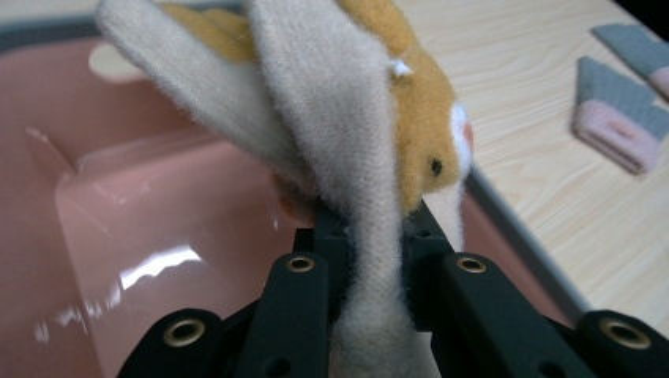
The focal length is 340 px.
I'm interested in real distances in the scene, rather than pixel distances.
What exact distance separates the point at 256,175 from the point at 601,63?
0.444 meters

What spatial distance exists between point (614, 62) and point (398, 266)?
0.532m

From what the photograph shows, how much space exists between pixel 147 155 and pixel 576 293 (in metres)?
0.307

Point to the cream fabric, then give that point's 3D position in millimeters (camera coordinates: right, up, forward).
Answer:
(358, 205), at (6, -4, 87)

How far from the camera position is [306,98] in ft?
0.298

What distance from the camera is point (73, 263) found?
0.590ft

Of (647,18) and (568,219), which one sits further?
(647,18)

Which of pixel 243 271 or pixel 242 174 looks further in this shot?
pixel 242 174

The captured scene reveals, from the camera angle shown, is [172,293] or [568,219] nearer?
[172,293]

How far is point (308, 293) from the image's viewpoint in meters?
0.063

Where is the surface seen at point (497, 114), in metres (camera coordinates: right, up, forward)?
(0.158, 0.073, 0.330)

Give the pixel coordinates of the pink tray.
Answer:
(119,229)

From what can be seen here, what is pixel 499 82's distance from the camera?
0.357 metres

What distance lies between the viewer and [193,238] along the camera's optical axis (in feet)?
0.671

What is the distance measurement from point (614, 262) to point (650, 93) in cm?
26.2

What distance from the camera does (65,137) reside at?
171mm

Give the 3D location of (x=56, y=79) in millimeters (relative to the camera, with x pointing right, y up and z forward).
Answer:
(-123, 49, 150)

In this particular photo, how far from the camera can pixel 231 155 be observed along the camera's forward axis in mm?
236

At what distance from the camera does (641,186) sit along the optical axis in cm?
32.9
